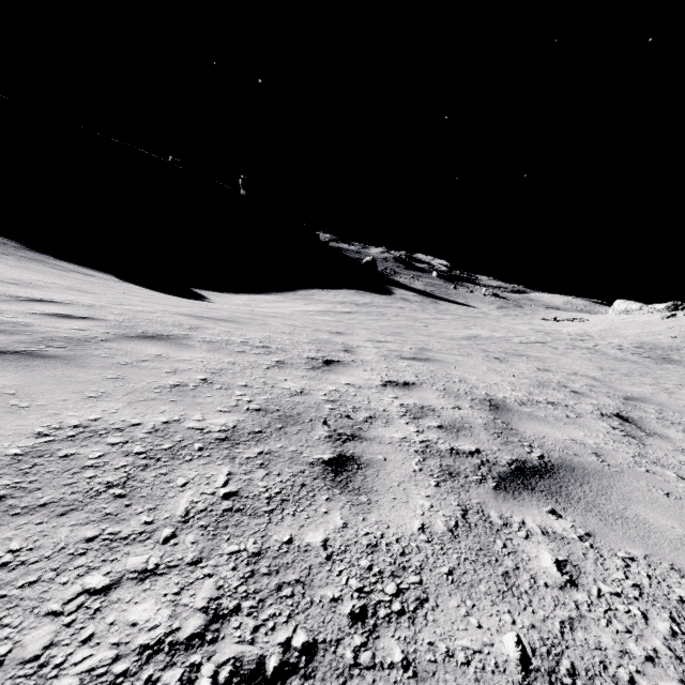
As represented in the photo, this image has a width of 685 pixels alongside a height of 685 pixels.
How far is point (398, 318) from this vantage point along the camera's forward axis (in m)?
24.0

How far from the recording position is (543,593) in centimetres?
133

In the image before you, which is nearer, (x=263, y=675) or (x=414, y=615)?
(x=263, y=675)

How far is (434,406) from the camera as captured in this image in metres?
3.56

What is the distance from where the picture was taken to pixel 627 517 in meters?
2.05

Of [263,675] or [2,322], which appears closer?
[263,675]

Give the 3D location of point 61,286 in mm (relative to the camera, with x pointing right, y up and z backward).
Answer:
(-6716, 1343, -8188)

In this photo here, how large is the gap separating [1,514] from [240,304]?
2401 cm

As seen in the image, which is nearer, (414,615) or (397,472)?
(414,615)

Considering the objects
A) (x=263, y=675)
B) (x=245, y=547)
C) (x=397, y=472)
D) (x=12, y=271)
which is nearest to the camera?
(x=263, y=675)

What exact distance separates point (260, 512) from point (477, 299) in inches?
2862

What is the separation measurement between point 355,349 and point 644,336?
32.8 metres

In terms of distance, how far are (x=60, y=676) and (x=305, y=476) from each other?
1.11 meters

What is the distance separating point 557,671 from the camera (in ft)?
3.41

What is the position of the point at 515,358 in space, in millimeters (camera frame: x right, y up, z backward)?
(4893, -439, -9695)

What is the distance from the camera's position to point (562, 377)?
7582mm

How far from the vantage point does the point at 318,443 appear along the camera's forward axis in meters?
2.20

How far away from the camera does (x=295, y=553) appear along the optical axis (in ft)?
4.20

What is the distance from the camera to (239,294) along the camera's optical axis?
1219 inches

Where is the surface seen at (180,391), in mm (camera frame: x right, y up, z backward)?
(-1198, -360, -2531)

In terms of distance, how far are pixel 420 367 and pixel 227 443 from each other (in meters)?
4.10

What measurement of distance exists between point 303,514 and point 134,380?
178cm

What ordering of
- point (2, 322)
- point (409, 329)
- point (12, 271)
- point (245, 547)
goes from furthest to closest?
point (409, 329)
point (12, 271)
point (2, 322)
point (245, 547)
